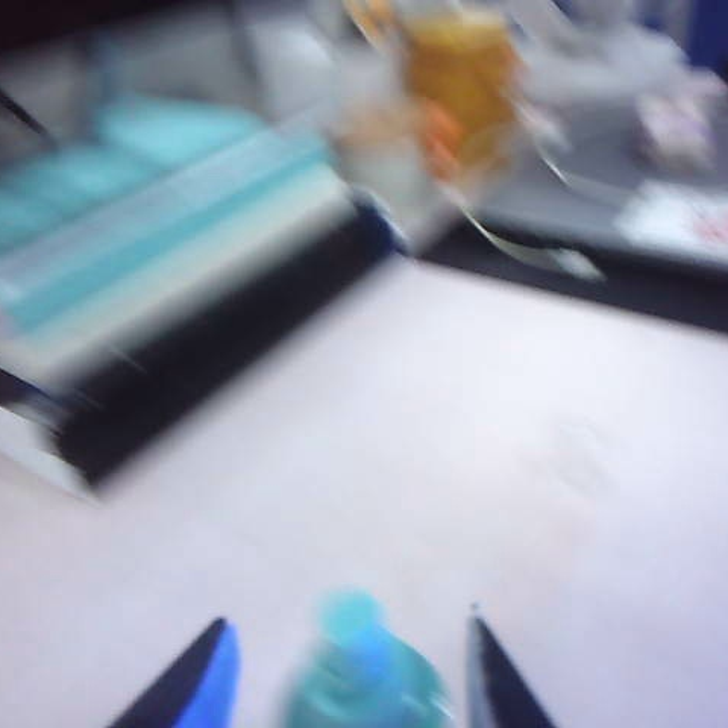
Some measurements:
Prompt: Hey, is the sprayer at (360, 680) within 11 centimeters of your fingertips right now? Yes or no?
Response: yes

